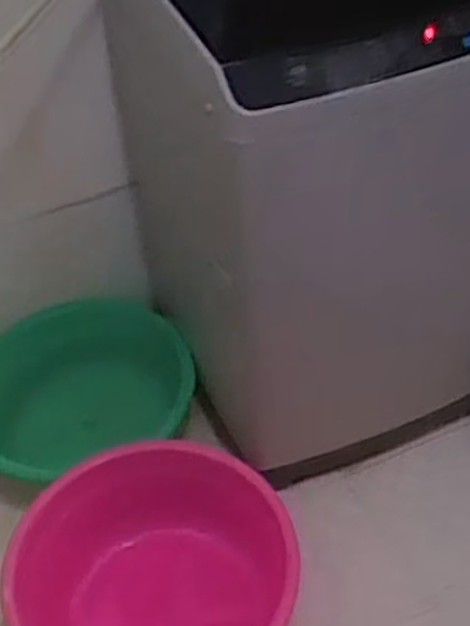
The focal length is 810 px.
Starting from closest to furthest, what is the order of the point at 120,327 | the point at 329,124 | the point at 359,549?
the point at 329,124, the point at 359,549, the point at 120,327

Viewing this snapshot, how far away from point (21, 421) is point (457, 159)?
36.68 inches

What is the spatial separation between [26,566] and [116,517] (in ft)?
0.611

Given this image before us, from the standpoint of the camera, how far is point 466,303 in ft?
4.826

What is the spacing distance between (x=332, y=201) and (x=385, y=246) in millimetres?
149

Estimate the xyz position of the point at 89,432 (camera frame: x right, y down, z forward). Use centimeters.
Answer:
(-29.9, 24.4, 162.9)

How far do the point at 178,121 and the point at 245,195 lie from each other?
20.81 inches

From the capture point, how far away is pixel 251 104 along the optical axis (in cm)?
102.6

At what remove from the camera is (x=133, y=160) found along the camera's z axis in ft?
5.503

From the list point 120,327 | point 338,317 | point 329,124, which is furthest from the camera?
point 120,327

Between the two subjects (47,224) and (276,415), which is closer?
(276,415)

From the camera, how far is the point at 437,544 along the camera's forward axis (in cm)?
156.5

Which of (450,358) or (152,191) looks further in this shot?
(152,191)

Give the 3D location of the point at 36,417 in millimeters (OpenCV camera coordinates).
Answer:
(-400, 211, 1597)

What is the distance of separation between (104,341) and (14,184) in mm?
369

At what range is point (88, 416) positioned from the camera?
1.639 metres

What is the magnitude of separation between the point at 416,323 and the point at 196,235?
2.006ft

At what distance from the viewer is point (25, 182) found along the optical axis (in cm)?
159.4

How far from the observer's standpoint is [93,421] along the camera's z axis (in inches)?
64.51

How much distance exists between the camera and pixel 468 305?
4.845 feet

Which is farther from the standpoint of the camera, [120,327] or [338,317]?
[120,327]

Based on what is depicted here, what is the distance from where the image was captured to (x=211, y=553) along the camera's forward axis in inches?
59.83

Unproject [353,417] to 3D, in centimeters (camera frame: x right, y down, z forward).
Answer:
(22.9, 20.4, 156.5)
